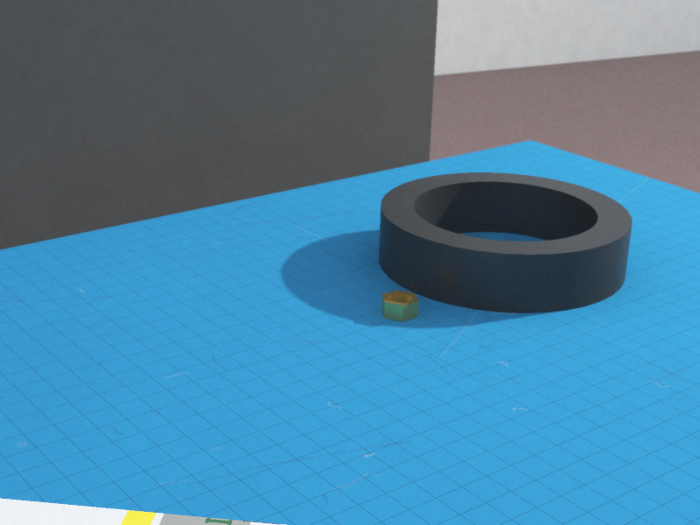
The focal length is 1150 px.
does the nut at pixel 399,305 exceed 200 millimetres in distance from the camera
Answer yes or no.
Yes.

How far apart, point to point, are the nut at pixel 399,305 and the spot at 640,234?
153 millimetres.

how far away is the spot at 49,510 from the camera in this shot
307 millimetres.

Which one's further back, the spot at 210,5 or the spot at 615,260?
The spot at 210,5.

